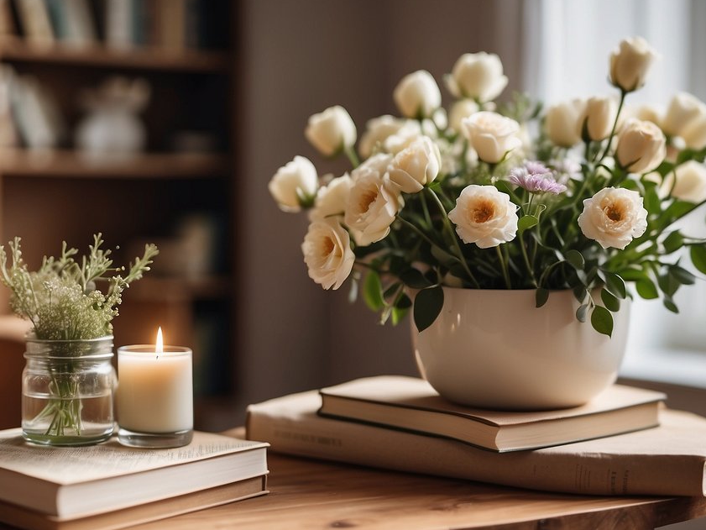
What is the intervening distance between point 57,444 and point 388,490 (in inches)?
12.7

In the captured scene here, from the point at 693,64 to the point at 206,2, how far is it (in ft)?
5.02

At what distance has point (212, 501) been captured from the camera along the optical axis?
87 centimetres

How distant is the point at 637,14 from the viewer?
7.28 feet

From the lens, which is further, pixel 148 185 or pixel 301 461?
pixel 148 185

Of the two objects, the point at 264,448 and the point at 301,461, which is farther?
the point at 301,461

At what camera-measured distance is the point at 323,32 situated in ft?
9.72

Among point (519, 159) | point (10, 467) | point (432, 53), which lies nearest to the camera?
point (10, 467)

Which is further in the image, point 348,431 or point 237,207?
point 237,207

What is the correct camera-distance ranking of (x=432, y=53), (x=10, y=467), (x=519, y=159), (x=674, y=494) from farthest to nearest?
(x=432, y=53), (x=519, y=159), (x=674, y=494), (x=10, y=467)

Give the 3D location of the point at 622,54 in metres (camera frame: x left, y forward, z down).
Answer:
(-0.30, 1.09, -0.24)

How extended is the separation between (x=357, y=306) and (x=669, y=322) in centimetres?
96

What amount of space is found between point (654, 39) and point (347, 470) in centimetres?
151

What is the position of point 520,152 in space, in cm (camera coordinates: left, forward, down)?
(-19, 112, -13)

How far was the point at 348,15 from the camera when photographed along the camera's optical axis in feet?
9.77

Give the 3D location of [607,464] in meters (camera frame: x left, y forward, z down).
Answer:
(-0.24, 0.94, 0.19)

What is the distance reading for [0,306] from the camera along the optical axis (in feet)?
7.30

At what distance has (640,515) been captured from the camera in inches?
35.8

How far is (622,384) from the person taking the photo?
79.4 inches

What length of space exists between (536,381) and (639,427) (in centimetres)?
15

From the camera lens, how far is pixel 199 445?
907mm

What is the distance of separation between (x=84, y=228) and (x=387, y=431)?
2112 mm

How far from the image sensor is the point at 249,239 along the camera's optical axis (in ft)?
9.49
